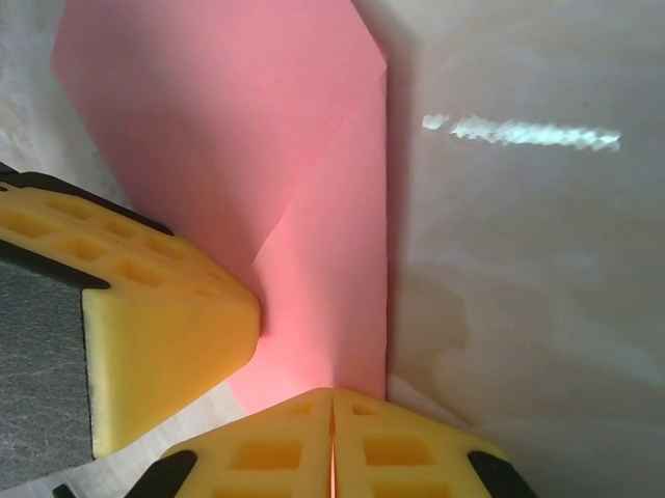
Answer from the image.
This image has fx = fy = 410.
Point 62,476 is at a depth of 14.3 in.
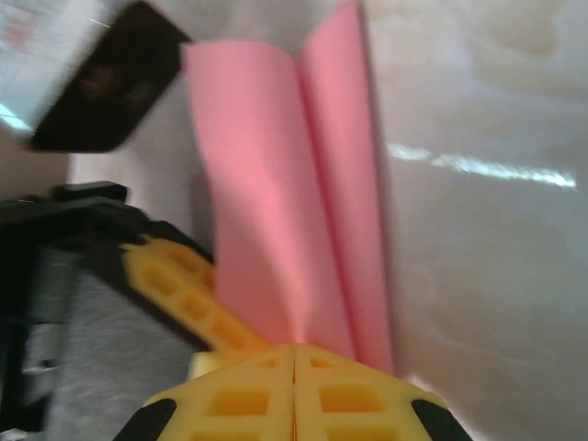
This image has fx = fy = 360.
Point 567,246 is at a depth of 2.6 in.
